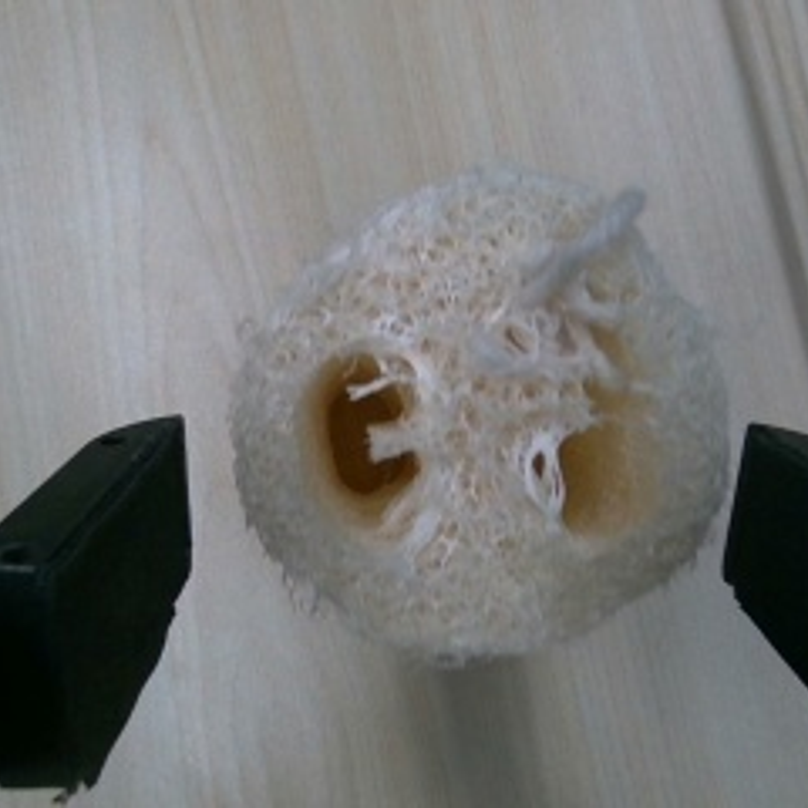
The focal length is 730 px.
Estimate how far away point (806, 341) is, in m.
0.168
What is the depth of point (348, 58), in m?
0.175
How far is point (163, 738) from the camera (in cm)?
16.7
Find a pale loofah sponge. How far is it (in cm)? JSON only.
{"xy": [479, 412], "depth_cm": 8.7}
